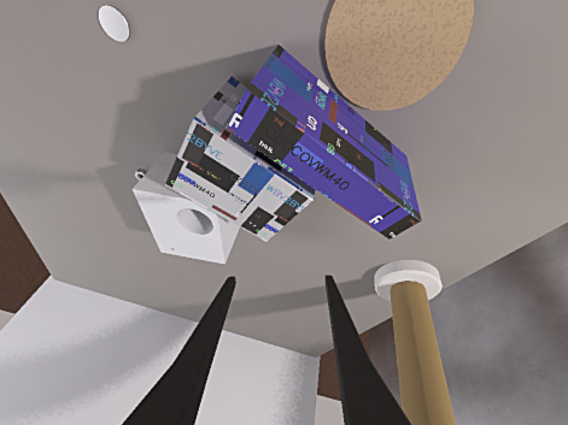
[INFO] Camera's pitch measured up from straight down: 45°
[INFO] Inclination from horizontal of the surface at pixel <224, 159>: 0°
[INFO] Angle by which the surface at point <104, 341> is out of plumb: 0°
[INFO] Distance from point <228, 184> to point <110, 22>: 6.1 inches
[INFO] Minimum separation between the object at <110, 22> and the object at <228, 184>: 3.1 inches
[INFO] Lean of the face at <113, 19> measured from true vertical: 90°
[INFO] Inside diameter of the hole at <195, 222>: 1.5 inches
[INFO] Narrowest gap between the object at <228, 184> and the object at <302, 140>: 0.5 inches
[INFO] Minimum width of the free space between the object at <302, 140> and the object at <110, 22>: 4.2 inches
